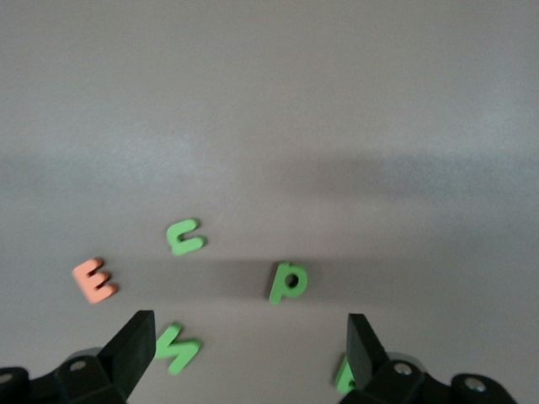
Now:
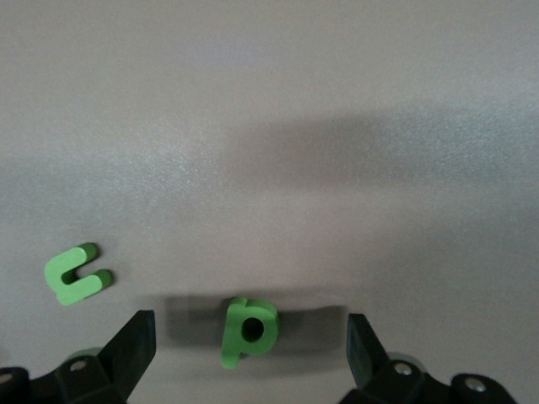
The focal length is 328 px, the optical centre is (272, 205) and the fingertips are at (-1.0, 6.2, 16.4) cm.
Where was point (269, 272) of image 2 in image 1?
[305, 248]
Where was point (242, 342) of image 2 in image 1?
[284, 288]
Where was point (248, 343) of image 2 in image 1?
[287, 289]
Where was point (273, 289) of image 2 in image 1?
[306, 258]
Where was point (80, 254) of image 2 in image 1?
[191, 224]
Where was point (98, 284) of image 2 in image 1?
[199, 244]
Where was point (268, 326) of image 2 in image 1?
[302, 279]
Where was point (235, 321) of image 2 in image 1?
[281, 275]
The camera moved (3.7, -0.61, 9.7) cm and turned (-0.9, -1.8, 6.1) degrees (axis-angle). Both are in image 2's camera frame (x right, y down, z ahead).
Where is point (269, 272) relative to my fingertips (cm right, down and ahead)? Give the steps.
Same point in image 1: (305, 248)
Lens distortion: small
Without the rotation = (305, 248) rotated by (0.9, 1.8, -6.1) degrees = (319, 239)
Disparity in x = 319 - 269 = 50 px
Pixels from centre = 319 - 272 = 47 px
Depth = (focal length × move right - pixels from centre × move ahead) / disparity = (328 × 3.7 - 47 × 9.7) / 50 = (1213.6 - 455.9) / 50 = 757.7 / 50 = 15.2 cm
Right of the camera = (x - centre x) × depth / focal length = (269 - 272) × 15.2 / 328 = -0.1 cm
Down from the camera = (y - centre y) × depth / focal length = (272 - 205) × 15.2 / 328 = 3.1 cm
Offset = (right, down, depth) - fingertips = (-0.1, 3.1, 15.2) - (-1.0, 6.2, 16.4) = (0.9, -3.1, -1.2) cm
Would the fingertips close on that exact spot? no
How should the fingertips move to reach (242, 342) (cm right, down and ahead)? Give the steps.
Same point in image 1: (284, 288)
Lens distortion: small
Without the rotation = (284, 288) rotated by (0.9, 1.8, -6.1) degrees = (303, 280)
Disparity in y = 280 - 342 = -62 px
Pixels from centre = 280 - 205 = 75 px
Depth = (focal length × move down - pixels from centre × move ahead) / disparity = (328 × (-0.61) - 75 × 9.7) / (-62) = (-200.08 - 727.5) / (-62) = -927.58 / (-62) = 15.0 cm
Right of the camera = (x - centre x) × depth / focal length = (242 - 272) × 15.0 / 328 = -1.4 cm
Down from the camera = (y - centre y) × depth / focal length = (342 - 205) × 15.0 / 328 = 6.3 cm
Offset = (right, down, depth) - fingertips = (-1.4, 6.3, 15.0) - (-1.0, 6.2, 16.4) = (-0.4, 0.1, -1.4) cm
Would the fingertips close on that exact spot? yes
